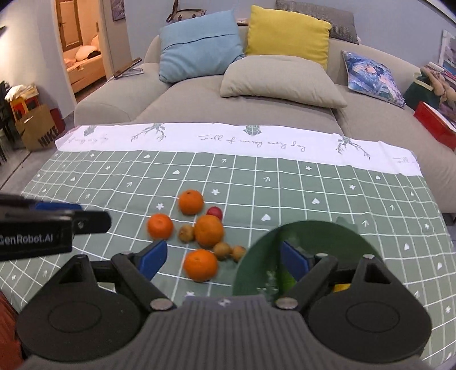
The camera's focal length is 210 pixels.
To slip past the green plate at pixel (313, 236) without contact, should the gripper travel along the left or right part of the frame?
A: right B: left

B

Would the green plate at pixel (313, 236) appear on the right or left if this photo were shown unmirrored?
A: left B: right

B

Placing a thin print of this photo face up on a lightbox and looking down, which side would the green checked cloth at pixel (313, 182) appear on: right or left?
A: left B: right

B

